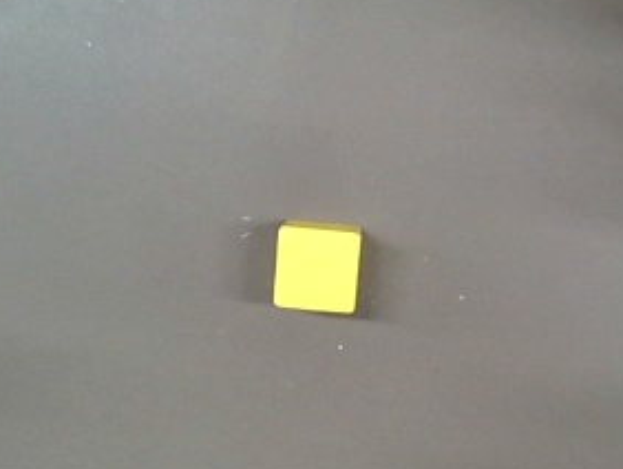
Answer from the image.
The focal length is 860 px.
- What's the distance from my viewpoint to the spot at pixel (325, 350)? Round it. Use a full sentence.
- The distance from the camera to the spot at pixel (325, 350) is 0.57 metres.
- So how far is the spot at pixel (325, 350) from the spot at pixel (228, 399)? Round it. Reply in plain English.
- Straight-line distance, the spot at pixel (325, 350) to the spot at pixel (228, 399): 0.07 metres.
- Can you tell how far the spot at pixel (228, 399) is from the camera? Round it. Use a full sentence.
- The camera sees the spot at pixel (228, 399) at a depth of 0.58 metres.
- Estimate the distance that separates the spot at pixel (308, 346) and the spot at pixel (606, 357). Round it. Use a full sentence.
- The vector from the spot at pixel (308, 346) to the spot at pixel (606, 357) has a length of 0.20 metres.
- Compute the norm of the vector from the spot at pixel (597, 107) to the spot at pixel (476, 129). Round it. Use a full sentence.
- A straight line from the spot at pixel (597, 107) to the spot at pixel (476, 129) would be 0.08 metres long.
